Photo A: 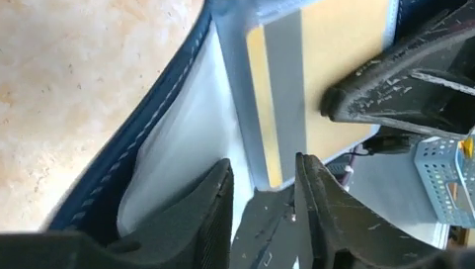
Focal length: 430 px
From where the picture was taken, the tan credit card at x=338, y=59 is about 0.146 m away.
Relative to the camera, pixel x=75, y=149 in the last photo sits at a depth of 0.309 m.
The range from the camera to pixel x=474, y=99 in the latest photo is 0.181 m.
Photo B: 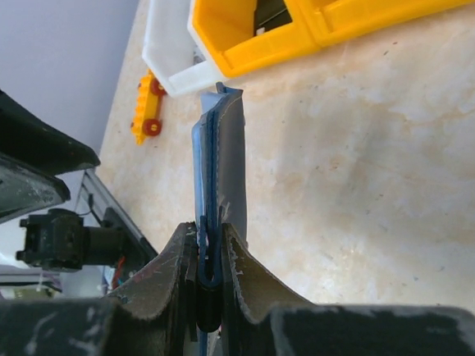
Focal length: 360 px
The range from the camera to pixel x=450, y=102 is 0.235 m.
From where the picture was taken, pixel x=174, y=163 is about 0.499 m away.
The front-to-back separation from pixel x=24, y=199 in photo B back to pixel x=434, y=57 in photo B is 0.053 m.
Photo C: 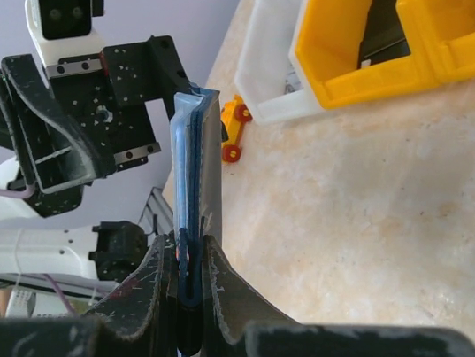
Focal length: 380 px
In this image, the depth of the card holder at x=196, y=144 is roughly 0.115 m.
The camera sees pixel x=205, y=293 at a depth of 0.090 m.
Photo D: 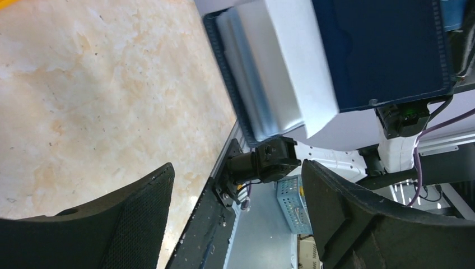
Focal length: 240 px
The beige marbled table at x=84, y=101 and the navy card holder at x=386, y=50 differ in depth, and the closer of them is the navy card holder.
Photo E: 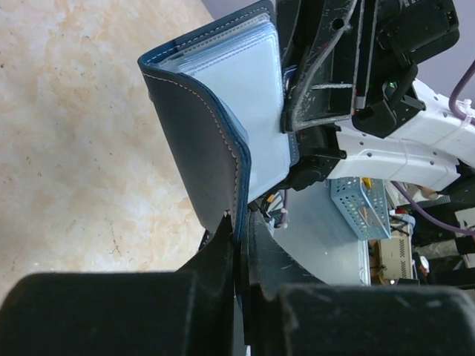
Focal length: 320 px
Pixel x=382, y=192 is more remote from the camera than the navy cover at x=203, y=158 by 0.802 m.
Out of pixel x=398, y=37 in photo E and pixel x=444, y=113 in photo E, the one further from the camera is pixel x=444, y=113 in photo E.
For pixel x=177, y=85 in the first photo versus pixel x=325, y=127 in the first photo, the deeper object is pixel x=325, y=127 in the first photo.
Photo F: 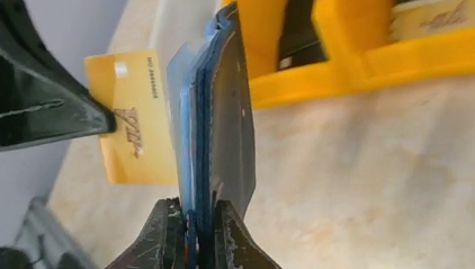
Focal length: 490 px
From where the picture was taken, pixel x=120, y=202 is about 0.634 m away.
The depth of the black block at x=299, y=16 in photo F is 0.472 m.
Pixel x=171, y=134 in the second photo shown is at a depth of 0.520 m.
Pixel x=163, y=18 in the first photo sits 0.376 m from the camera.
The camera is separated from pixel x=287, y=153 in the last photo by 0.444 m.
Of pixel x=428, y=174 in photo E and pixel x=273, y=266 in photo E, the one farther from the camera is pixel x=428, y=174 in photo E.
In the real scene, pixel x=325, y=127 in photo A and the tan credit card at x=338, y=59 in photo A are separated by 0.033 m, point to point.
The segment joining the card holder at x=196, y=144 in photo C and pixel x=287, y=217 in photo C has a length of 0.341 m.
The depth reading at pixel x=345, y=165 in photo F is 0.395 m.
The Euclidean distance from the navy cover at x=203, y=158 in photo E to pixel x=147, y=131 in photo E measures 0.252 m.
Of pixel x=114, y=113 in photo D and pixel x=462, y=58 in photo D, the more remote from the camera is pixel x=114, y=113 in photo D.
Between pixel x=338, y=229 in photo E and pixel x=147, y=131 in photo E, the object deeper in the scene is pixel x=338, y=229 in photo E.
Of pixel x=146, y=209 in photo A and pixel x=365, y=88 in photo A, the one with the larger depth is pixel x=365, y=88 in photo A.
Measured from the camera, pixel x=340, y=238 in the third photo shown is 0.370 m away.
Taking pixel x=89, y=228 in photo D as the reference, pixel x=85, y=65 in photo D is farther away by 0.211 m.
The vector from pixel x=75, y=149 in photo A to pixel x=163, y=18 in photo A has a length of 0.140 m.
